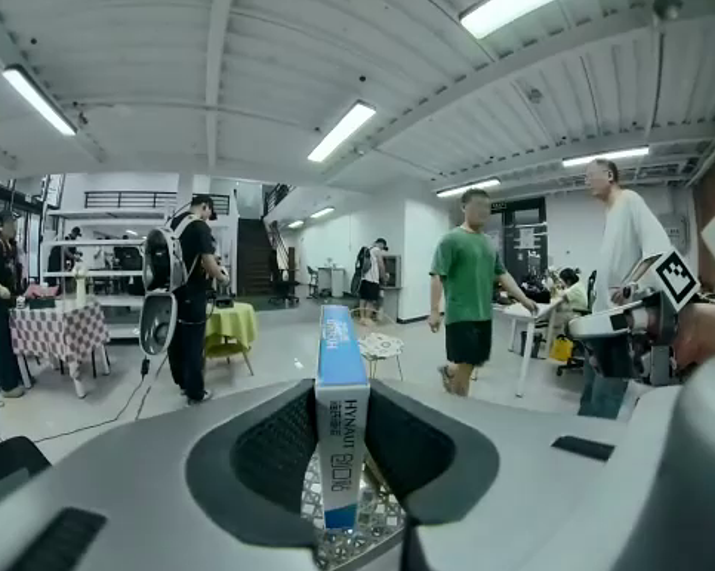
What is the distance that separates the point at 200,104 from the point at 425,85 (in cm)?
222.1

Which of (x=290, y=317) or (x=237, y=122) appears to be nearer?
(x=237, y=122)

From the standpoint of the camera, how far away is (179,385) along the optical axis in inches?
56.70

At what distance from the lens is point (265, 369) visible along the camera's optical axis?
85.02 inches

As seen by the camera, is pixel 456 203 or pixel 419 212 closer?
pixel 419 212

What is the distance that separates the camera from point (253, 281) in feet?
15.824

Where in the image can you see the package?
[336, 422]

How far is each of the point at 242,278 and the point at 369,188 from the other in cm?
345.5

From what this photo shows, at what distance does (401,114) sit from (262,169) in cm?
234.1

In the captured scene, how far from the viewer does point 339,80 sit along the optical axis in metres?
1.523

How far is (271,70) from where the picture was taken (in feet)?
4.297

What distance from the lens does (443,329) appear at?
3.672 metres

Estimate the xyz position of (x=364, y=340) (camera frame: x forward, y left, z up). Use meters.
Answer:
(1.826, -0.063, -0.461)

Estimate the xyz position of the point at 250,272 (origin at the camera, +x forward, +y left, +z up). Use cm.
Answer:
(479.7, 245.3, 27.2)

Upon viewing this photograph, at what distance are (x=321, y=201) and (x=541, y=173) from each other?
455.3 centimetres

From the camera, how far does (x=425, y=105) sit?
1.803 m

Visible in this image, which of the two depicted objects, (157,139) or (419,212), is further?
(419,212)

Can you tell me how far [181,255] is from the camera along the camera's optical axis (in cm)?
121.8
